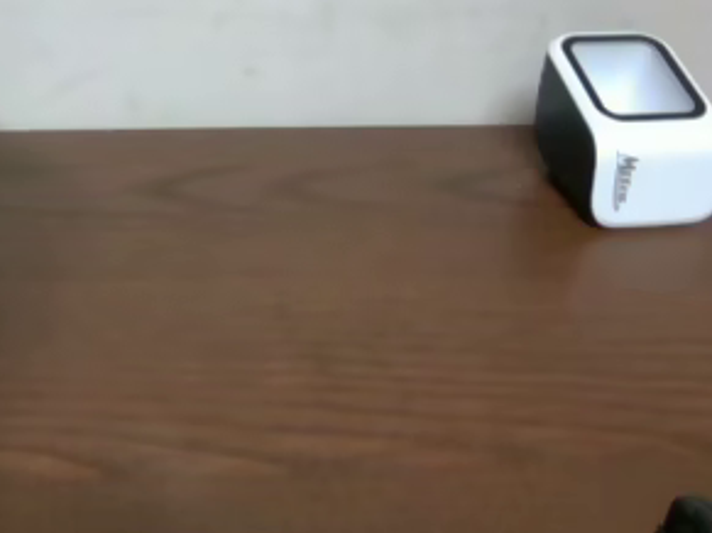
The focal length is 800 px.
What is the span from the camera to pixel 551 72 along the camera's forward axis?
20.80 inches

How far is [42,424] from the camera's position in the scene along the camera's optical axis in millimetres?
335

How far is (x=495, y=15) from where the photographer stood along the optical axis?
1.950 feet

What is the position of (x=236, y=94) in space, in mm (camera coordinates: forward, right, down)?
(594, -92, -130)

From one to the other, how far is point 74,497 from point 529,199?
1.158 ft

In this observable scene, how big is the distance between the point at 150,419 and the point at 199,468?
37 millimetres

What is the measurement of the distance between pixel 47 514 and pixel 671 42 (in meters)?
0.555

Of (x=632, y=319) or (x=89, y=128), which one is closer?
(x=632, y=319)

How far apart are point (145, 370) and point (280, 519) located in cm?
10.7

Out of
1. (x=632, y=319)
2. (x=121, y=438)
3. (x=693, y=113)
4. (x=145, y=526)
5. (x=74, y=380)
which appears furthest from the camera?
(x=693, y=113)

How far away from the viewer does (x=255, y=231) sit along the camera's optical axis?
0.482m

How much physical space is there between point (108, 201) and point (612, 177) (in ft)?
1.025

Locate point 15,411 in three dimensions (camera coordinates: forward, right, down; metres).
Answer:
(0.339, -0.152, 0.065)

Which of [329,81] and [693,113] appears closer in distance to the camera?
[693,113]

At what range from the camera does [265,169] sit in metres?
0.554

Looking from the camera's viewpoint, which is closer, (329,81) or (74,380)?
(74,380)

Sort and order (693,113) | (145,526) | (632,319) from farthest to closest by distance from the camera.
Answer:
(693,113)
(632,319)
(145,526)

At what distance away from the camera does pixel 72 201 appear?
0.502 metres

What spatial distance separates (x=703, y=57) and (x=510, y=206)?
0.768 feet

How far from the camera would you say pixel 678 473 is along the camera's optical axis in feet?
1.121

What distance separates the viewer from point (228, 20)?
563 millimetres

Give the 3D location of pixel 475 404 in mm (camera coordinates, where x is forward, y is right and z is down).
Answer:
(367, 53, 62)

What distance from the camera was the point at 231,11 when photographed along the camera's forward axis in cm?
56.1
